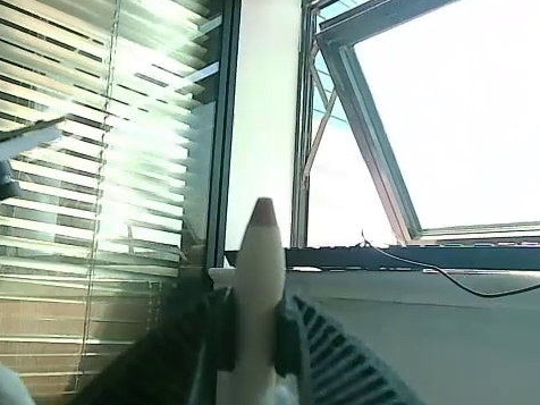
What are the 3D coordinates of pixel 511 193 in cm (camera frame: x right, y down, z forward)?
(43.2, -1.6, 90.6)

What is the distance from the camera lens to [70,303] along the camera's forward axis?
67.4 cm

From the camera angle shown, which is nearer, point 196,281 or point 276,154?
point 196,281

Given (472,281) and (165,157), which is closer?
(472,281)

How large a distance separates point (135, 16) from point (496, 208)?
2.306ft

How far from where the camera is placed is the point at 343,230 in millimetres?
973

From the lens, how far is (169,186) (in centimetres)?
78.5

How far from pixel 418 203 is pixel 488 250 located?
0.63 m

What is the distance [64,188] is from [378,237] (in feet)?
2.02

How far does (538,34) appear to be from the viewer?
2.457ft

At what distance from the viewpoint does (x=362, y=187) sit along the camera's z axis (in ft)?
3.35

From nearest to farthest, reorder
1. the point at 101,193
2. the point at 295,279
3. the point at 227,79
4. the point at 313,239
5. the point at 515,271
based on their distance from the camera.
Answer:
the point at 515,271 < the point at 295,279 < the point at 101,193 < the point at 227,79 < the point at 313,239

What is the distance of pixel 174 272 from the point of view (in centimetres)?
77.5

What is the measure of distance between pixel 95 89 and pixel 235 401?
66.6 centimetres

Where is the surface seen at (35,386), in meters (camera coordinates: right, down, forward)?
(-0.286, 0.225, 0.635)

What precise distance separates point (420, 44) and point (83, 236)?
62.6cm

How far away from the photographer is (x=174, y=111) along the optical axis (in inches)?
31.33

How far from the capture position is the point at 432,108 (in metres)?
0.92

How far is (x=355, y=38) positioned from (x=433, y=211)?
0.38 meters

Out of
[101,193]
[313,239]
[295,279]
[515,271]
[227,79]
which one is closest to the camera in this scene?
[515,271]

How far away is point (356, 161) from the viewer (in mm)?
1015

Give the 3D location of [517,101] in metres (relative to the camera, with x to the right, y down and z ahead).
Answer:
(0.400, -0.163, 0.817)

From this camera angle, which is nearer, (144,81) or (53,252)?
(53,252)
